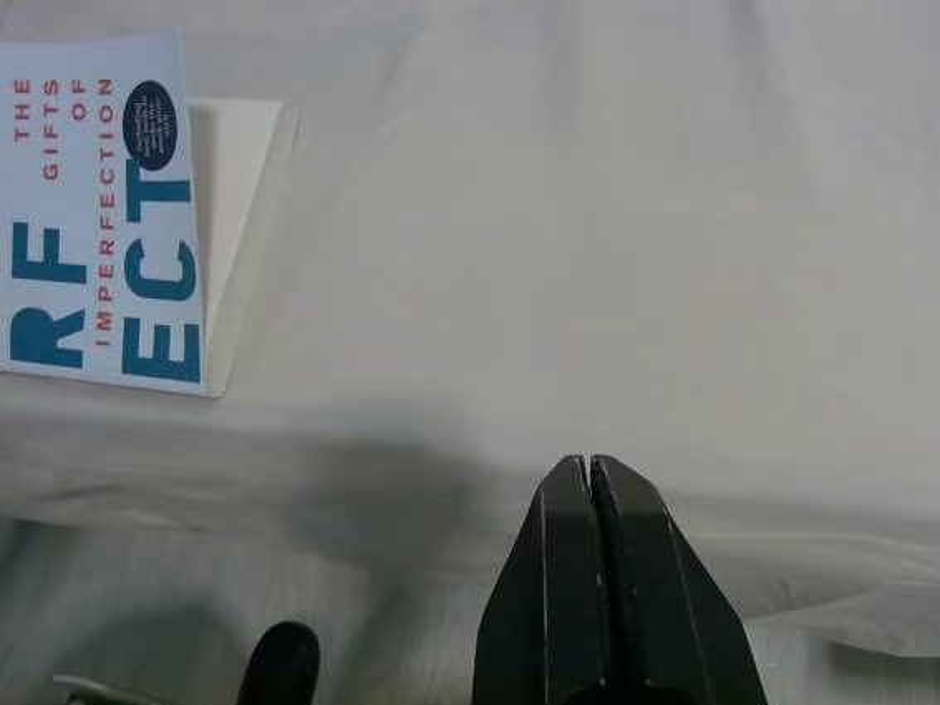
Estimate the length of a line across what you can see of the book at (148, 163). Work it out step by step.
Real size ≈ 14.7 cm
Endpoints: (148, 35), (148, 387)
Size in pixels = 387 - 35 = 352 px
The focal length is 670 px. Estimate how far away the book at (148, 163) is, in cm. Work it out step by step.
Distance from the camera = focal length × real size / size in pixels = 670 × 14.7 / 352 = 28.0 cm
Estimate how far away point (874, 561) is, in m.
0.290
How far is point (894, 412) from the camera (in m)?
0.277
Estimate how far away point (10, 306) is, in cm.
30.7
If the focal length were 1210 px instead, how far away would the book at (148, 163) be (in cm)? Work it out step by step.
Distance from the camera = focal length × real size / size in pixels = 1210 × 14.7 / 352 = 50.5 cm
